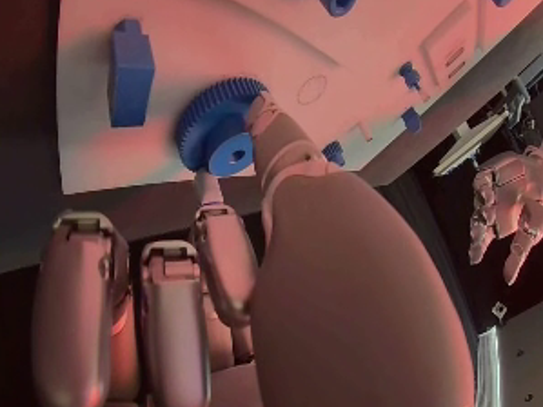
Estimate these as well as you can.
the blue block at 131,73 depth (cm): 6
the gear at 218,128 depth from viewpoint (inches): 5
